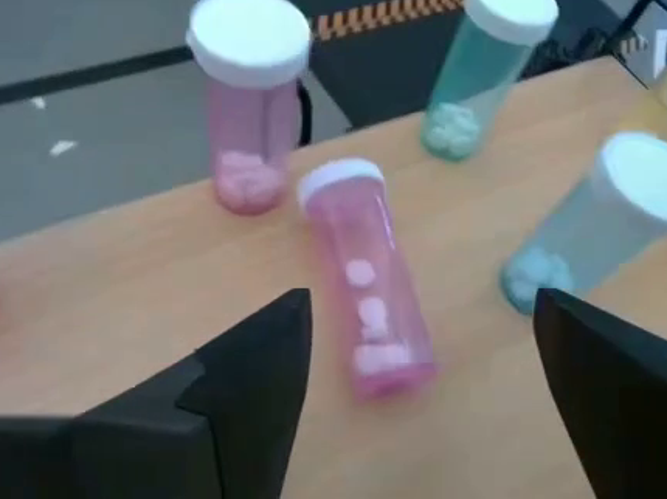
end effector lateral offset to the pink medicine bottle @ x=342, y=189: 20 mm left
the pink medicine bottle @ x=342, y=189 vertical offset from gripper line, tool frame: 12 mm up
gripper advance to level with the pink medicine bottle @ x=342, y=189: 54 mm
